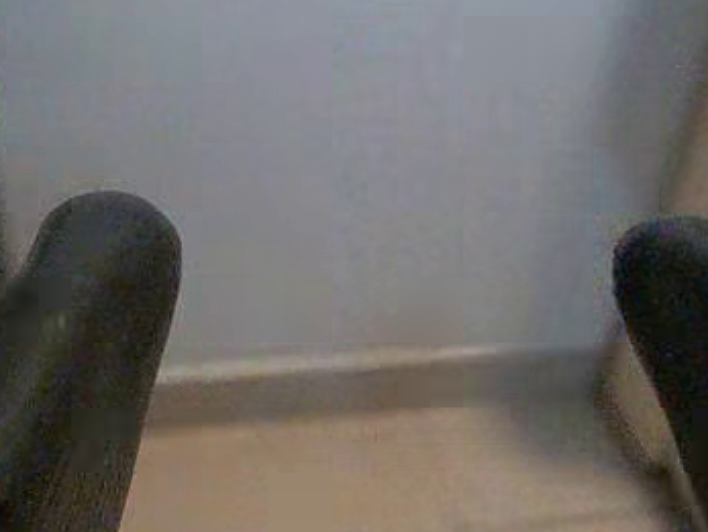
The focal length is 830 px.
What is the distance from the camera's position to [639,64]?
863 mm

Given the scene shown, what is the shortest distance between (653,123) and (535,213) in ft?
0.53

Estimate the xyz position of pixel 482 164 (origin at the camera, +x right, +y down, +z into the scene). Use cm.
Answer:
(13.8, -11.0, 89.3)

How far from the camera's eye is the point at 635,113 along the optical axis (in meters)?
0.90

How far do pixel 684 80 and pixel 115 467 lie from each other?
0.91 meters

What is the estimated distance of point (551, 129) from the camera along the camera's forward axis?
2.904 ft

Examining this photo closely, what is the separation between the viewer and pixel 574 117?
883 millimetres

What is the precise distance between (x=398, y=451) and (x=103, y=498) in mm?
956

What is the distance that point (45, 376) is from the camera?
0.216 ft

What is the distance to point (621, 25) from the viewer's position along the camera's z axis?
2.737ft

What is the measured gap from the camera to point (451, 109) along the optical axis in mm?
848

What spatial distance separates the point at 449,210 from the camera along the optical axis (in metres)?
0.92

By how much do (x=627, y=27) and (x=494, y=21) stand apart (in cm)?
14.5

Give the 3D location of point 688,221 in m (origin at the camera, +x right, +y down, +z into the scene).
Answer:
(0.039, -0.005, 0.097)

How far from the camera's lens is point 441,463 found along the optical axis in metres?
1.00

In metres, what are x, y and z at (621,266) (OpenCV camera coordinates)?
(0.034, 0.000, 0.106)

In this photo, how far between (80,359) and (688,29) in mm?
904
